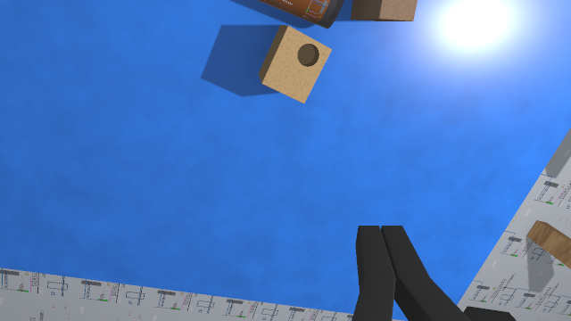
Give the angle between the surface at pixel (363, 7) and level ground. Roughly 90°
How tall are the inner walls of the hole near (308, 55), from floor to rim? Roughly 24mm
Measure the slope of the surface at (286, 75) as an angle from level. Roughly 0°
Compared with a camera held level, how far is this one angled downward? Roughly 66°
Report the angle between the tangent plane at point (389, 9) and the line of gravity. Roughly 90°
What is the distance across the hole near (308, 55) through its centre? Roughly 25mm
